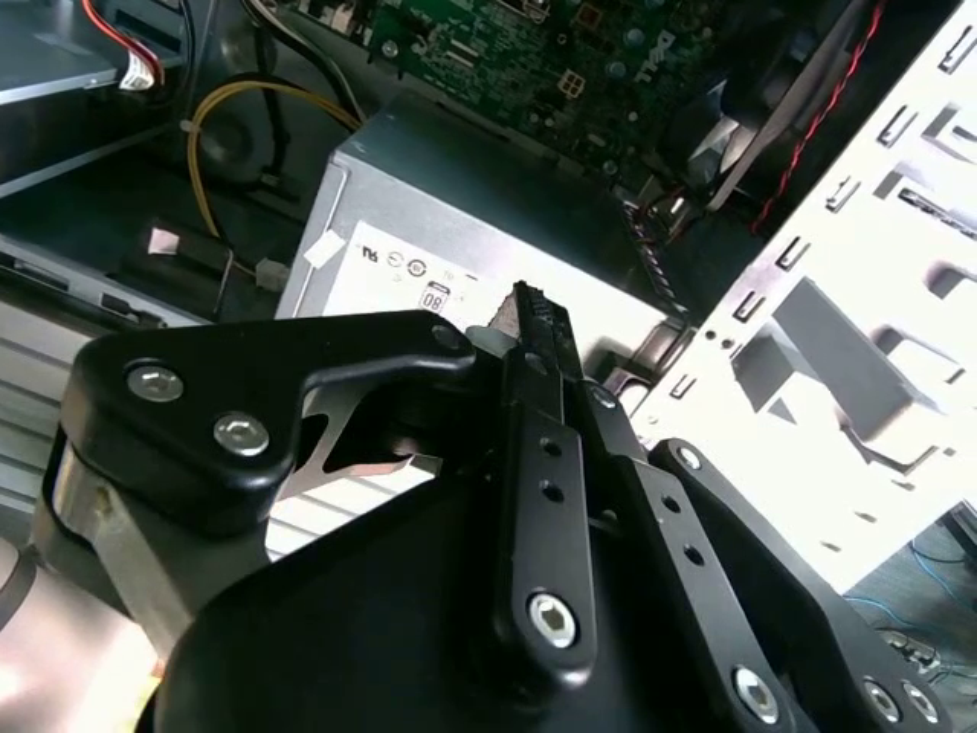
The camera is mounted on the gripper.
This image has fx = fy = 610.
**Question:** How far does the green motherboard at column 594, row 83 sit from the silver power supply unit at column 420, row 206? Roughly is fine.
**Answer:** About 157 mm.

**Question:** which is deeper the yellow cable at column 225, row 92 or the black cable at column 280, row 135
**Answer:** It's the black cable.

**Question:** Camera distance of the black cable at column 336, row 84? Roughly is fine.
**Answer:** It's 305 mm away.

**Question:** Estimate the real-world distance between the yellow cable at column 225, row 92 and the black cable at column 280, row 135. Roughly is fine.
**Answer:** About 55 mm.

